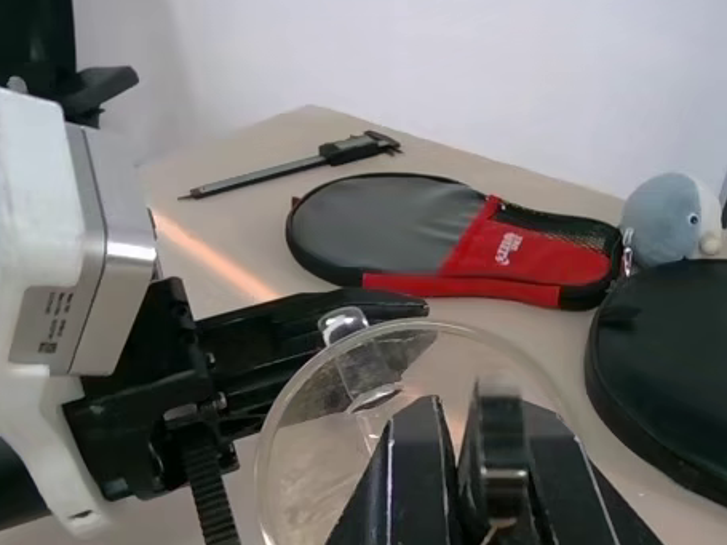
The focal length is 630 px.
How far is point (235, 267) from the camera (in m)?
0.51
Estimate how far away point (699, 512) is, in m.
0.32
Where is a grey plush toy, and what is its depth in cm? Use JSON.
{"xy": [671, 213], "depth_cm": 44.5}
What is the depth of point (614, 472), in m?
0.34
